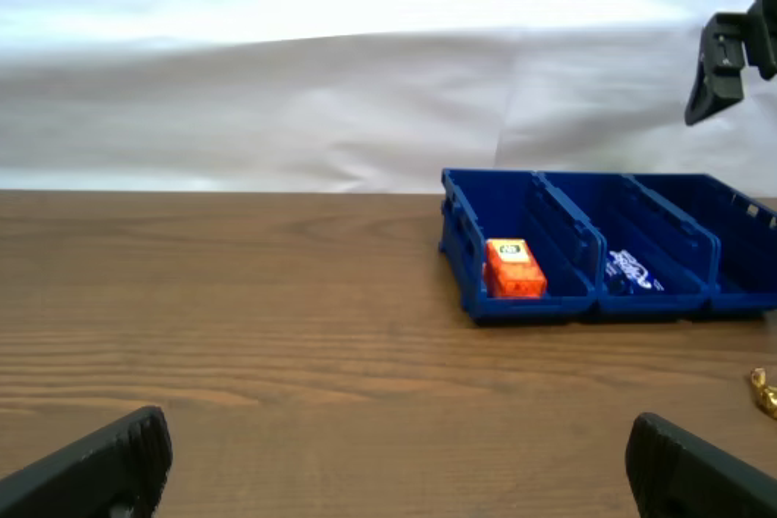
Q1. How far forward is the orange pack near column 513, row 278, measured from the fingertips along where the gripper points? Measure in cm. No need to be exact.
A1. 28

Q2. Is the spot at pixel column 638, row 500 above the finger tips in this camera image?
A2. no

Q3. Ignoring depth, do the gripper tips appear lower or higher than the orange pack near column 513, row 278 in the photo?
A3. lower

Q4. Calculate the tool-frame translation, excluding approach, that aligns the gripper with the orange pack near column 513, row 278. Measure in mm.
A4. right by 85, then down by 109

